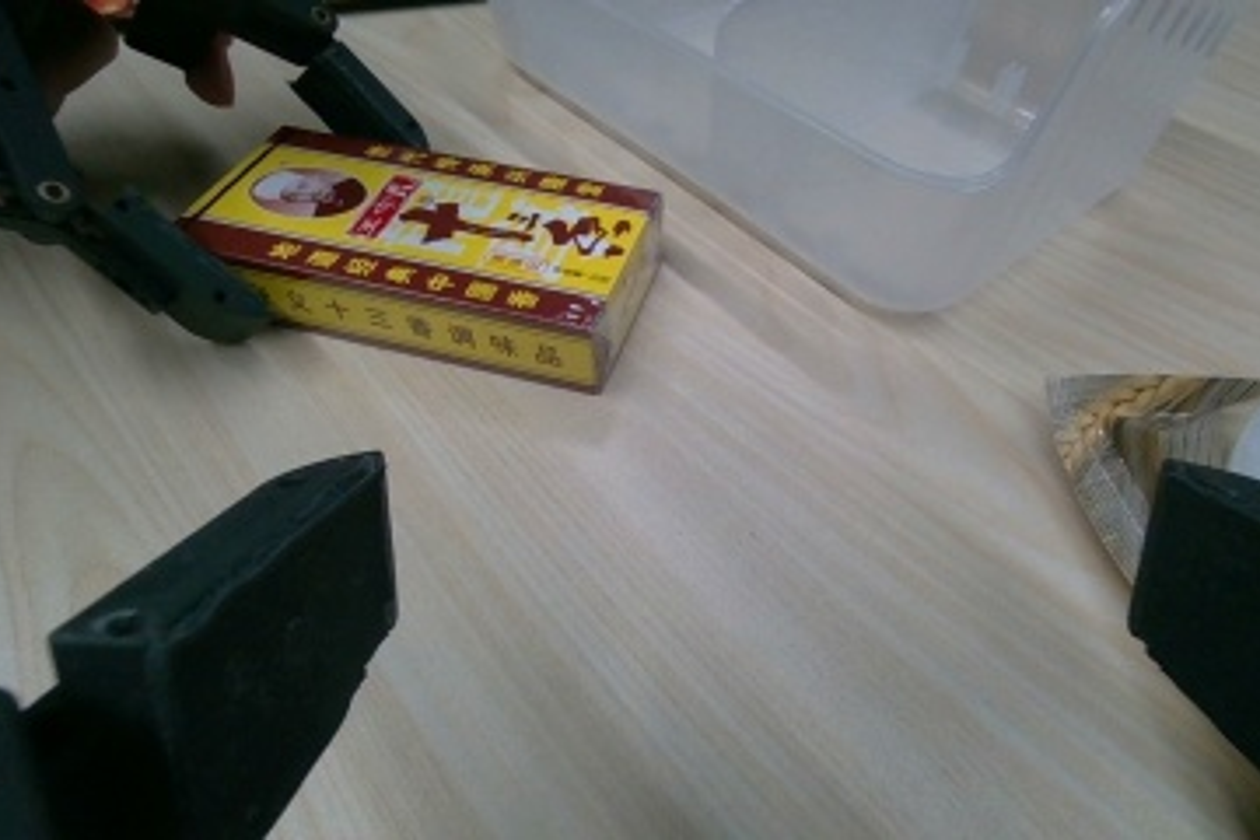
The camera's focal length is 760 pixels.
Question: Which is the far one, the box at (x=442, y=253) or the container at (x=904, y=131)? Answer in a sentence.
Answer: Out of the box at (x=442, y=253) and the container at (x=904, y=131), the one further from the camera is the container.

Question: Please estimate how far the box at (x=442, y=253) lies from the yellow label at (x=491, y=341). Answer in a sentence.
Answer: The actual distance between the box at (x=442, y=253) and the yellow label at (x=491, y=341) is close to 0.03 m.

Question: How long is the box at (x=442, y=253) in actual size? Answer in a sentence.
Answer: The maximum extent of the box at (x=442, y=253) is roughly 0.12 m.

